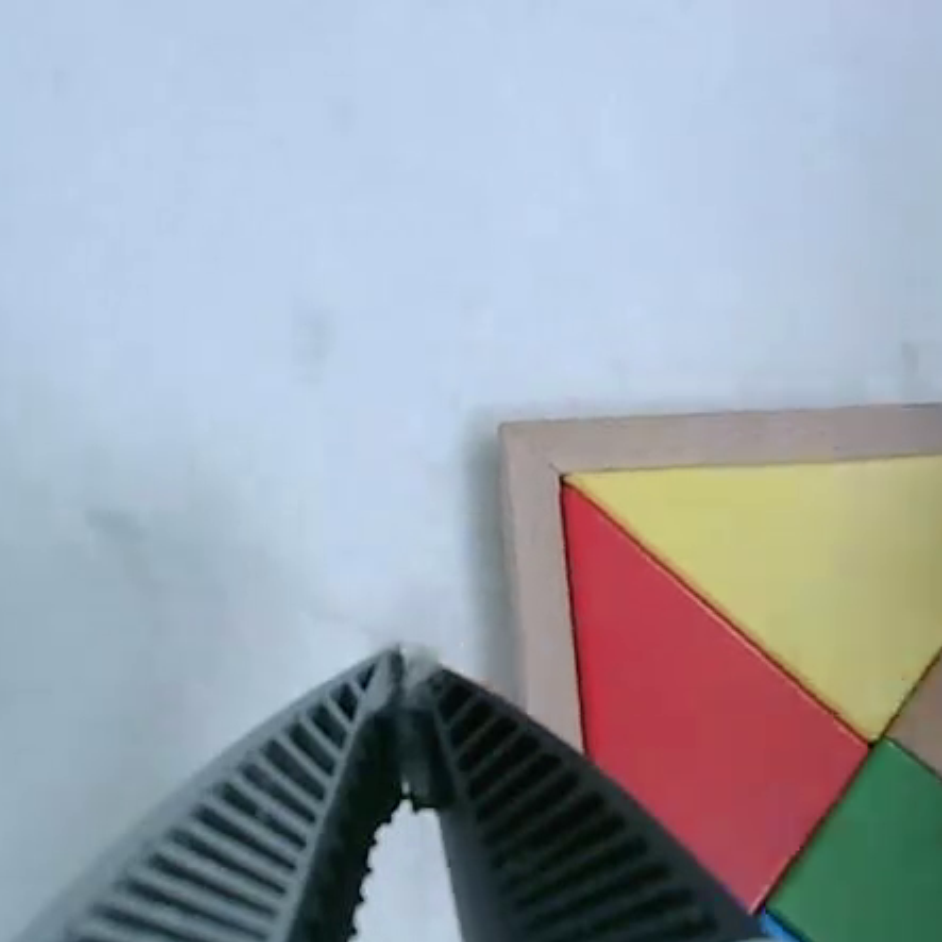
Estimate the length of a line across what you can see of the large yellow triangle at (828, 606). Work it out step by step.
Physical size ~ 4.1 cm
Edges: (821, 463), (833, 707)
Size in the image = sqrt((833 - 821)**2 + (707 - 463)**2) = 244 px
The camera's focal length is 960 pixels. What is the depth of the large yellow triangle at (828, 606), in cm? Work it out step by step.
Depth = focal length * physical size / size in the image = 960 * 4.1 / 244 = 16.1 cm
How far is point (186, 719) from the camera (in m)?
0.158
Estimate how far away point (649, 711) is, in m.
0.155
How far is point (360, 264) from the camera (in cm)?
17.4
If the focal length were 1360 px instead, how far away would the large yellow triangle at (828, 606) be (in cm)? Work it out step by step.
Depth = focal length * physical size / size in the image = 1360 * 4.1 / 244 = 22.9 cm
